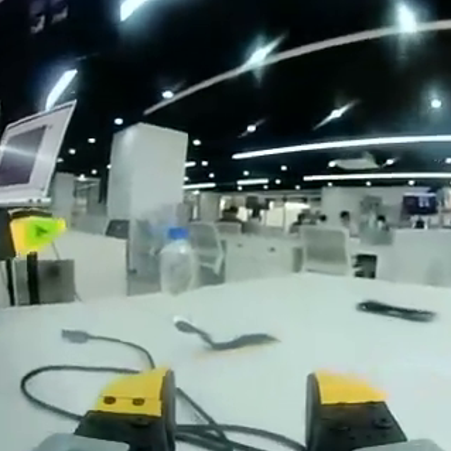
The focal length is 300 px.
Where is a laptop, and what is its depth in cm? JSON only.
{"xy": [30, 143], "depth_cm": 58.9}
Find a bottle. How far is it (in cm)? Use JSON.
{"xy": [178, 260], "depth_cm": 42.8}
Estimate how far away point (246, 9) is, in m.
2.235
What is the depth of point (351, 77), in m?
3.246
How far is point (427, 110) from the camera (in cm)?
355.0
